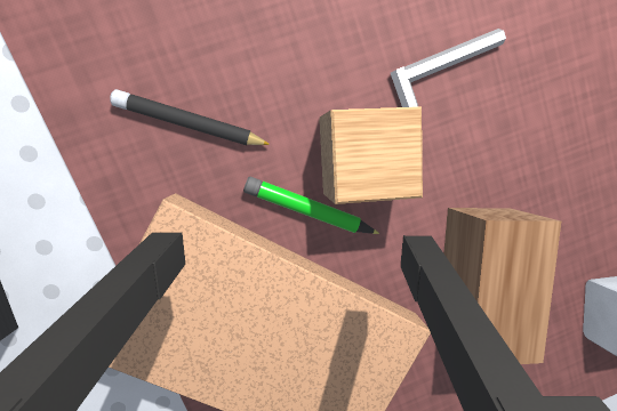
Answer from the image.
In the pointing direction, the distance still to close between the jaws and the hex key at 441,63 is 9.7cm.
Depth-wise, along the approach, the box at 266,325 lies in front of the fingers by 3.8cm.
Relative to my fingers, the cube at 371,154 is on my right.
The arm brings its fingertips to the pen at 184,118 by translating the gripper 6.3cm left, 4.6cm up and 7.1cm forward.
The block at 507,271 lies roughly 12.8cm from the fingertips.
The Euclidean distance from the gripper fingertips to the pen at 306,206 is 7.0cm.
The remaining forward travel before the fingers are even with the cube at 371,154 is 4.4cm.
